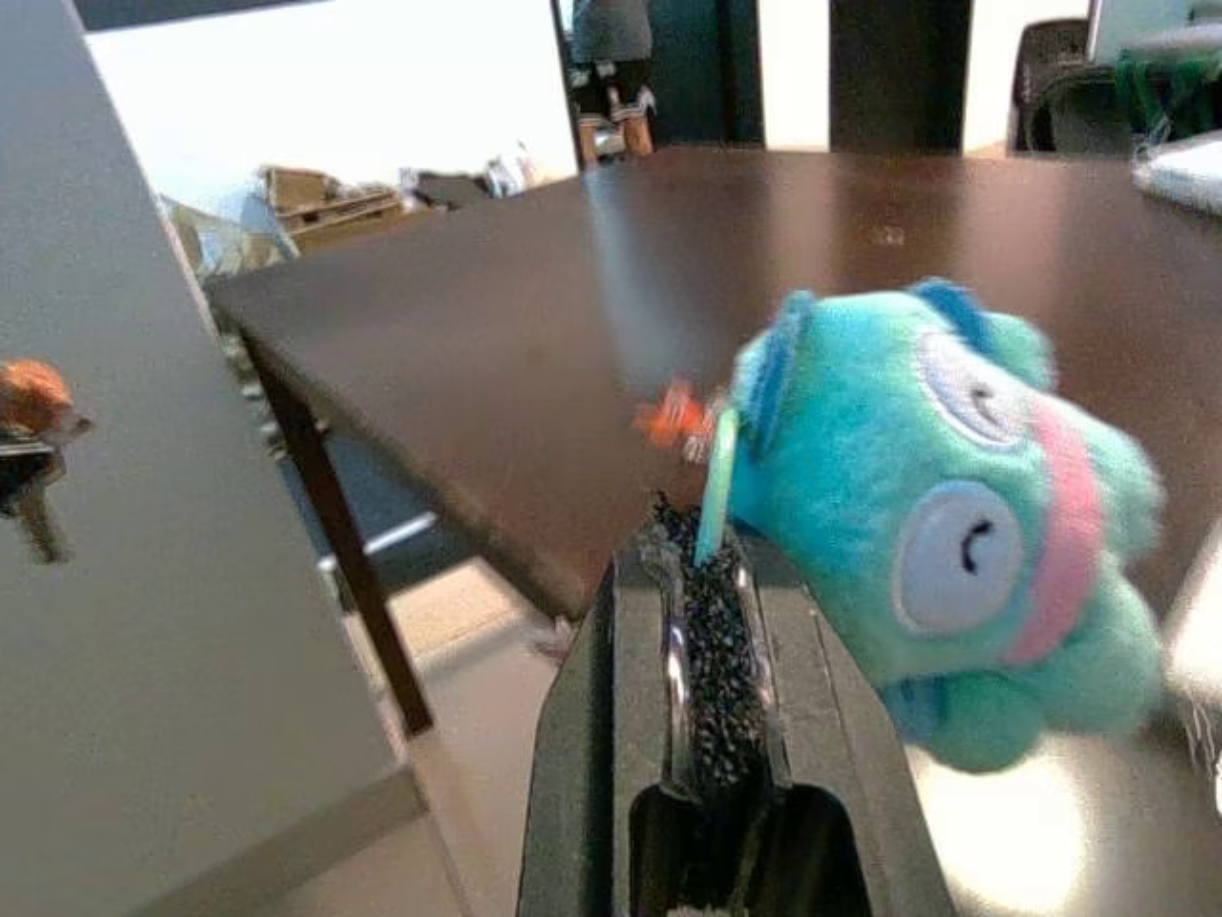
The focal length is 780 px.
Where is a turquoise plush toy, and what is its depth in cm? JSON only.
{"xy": [955, 516], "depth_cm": 10.5}
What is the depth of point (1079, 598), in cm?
11.1
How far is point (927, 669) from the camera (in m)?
0.11
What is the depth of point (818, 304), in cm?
11.8
